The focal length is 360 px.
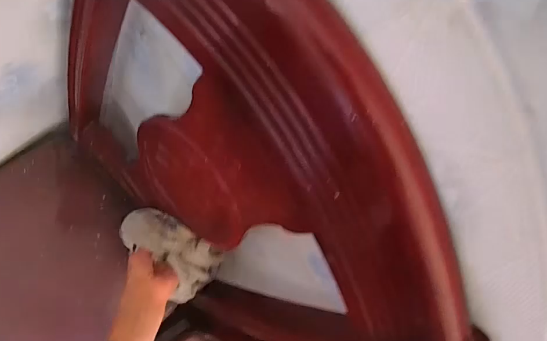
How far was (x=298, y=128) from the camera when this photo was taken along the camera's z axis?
0.717 feet

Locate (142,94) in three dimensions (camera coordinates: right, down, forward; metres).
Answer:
(-0.192, -0.120, 0.506)

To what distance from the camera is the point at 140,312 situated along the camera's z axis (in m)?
0.358

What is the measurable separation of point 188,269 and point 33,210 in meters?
0.303

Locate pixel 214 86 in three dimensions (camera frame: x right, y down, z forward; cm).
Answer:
(-3.9, -5.9, 24.1)

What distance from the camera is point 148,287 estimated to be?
38.1 centimetres

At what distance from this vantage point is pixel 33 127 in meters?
0.496

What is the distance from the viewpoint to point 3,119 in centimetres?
38.5

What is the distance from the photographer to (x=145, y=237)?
0.455 m

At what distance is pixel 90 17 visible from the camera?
258 millimetres

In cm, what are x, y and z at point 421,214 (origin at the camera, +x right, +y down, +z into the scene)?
(9.2, 2.4, 20.6)

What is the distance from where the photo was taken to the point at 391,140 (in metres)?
0.197

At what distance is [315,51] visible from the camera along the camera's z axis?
18.7cm

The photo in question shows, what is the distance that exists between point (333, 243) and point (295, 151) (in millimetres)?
70
